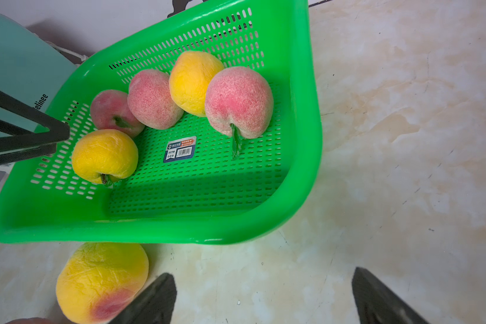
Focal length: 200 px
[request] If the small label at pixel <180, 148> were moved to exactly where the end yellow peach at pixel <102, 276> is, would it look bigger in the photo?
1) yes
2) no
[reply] 1)
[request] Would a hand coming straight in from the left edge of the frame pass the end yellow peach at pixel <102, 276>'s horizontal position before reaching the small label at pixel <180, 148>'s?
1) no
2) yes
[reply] 2)
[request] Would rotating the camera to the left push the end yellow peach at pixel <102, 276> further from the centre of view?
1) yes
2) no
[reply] 2)
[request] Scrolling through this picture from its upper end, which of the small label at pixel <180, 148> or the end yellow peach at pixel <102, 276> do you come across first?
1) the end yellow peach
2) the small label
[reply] 2)
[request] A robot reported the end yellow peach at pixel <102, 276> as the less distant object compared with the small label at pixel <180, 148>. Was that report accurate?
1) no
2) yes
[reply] 2)
